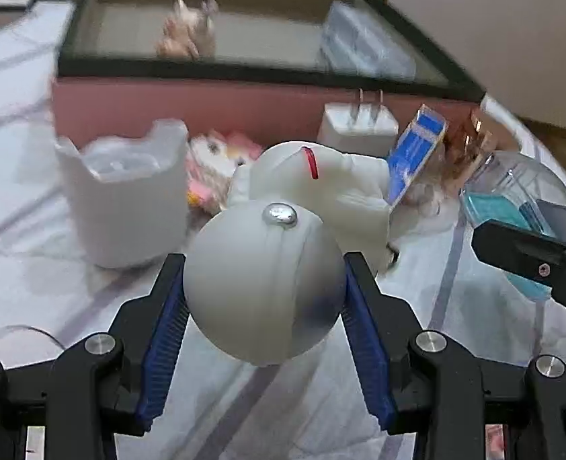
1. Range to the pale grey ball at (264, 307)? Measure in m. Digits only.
0.094
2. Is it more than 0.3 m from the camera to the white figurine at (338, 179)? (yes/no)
no
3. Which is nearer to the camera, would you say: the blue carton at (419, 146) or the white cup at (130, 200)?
white cup
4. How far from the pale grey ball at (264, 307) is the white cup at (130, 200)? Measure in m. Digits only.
0.077
